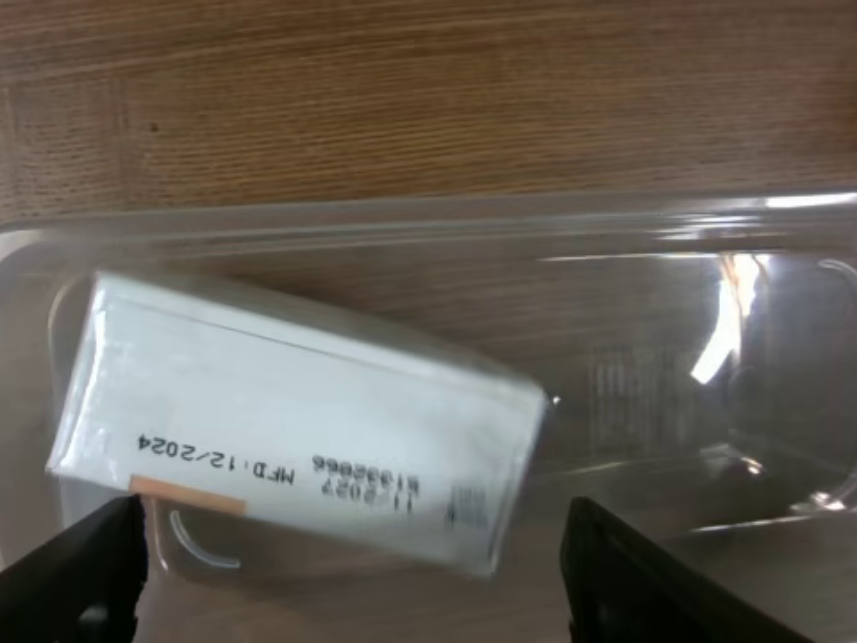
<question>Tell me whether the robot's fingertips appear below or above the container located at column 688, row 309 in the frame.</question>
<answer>The robot's fingertips appear below the container located at column 688, row 309 in the frame.</answer>
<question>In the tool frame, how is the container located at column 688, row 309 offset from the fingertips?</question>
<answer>Move the gripper 12.9cm right, 2.2cm down and 13.3cm forward.</answer>
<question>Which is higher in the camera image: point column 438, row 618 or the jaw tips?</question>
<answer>The jaw tips are higher in the camera image.</answer>
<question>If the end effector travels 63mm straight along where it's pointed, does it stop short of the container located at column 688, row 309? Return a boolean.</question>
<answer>True</answer>
